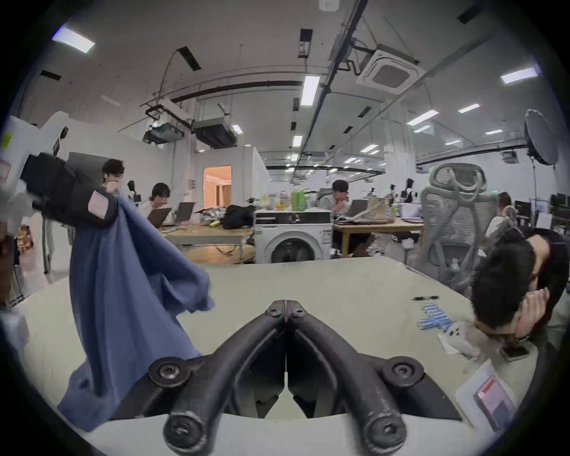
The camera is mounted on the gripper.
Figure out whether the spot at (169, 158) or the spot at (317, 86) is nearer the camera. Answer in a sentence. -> It's the spot at (317, 86).
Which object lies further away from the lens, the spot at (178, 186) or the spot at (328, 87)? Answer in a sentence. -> The spot at (178, 186) is deeper.
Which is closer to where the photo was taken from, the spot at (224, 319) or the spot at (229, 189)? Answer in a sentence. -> The spot at (224, 319) is closer to the camera.
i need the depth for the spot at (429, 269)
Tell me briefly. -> Roughly 0.76 m from the viewpoint.
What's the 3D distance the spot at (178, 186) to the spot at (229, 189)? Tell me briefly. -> Just about 1.94 m.
